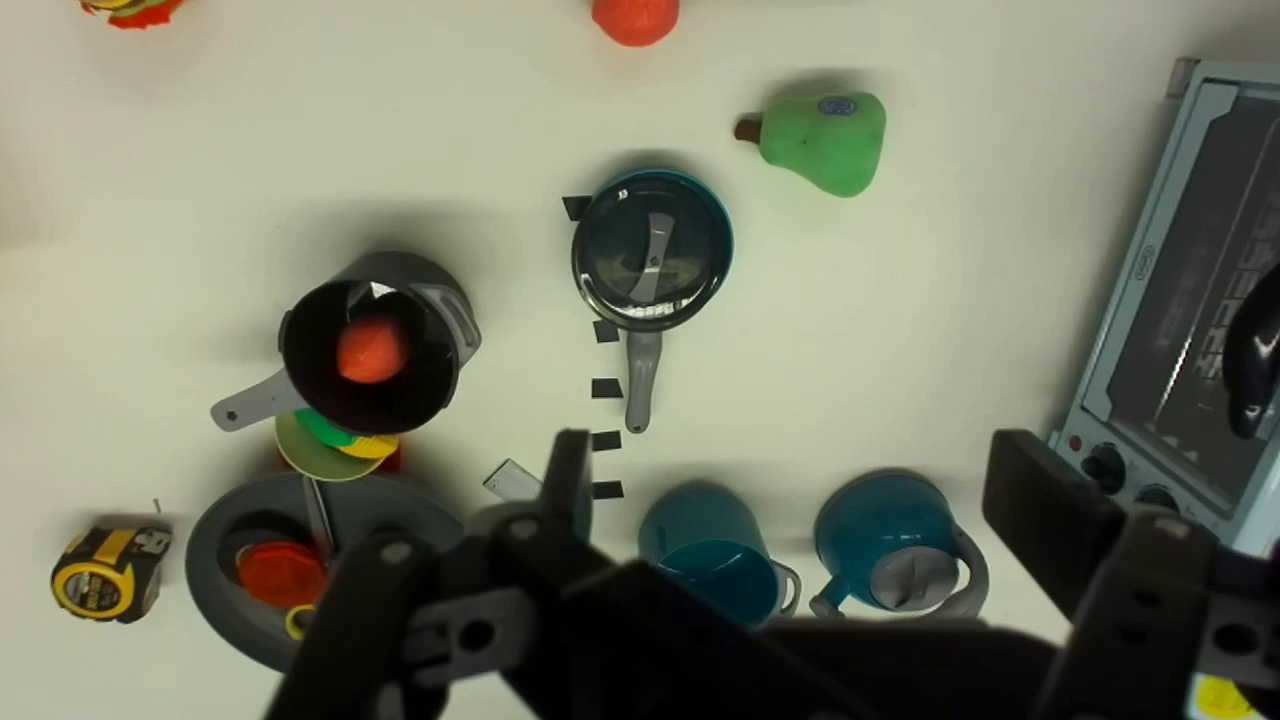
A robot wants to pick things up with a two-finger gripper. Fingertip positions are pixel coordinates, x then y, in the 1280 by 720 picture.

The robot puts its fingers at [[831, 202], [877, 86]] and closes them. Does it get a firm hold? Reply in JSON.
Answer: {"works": true}

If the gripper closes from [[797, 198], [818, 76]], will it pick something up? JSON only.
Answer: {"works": true}

